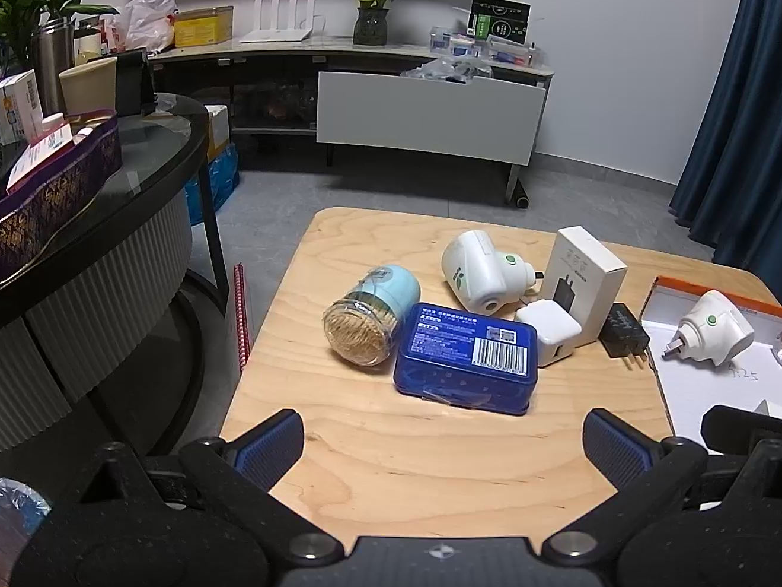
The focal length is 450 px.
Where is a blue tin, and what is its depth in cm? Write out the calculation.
Location: (455, 358)
Edges: (399, 345), (536, 374)
Apparent size = sqrt((536 - 399)^2 + (374 - 345)^2) = 140 px
True size: about 8.3 cm
Distance from the camera = focal length * true size / apparent size = 450 * 8.3 / 140 = 26.7 cm
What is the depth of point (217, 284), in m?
0.722
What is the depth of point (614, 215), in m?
1.417
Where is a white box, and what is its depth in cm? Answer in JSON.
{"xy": [583, 278], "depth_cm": 30.2}
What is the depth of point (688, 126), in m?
1.426
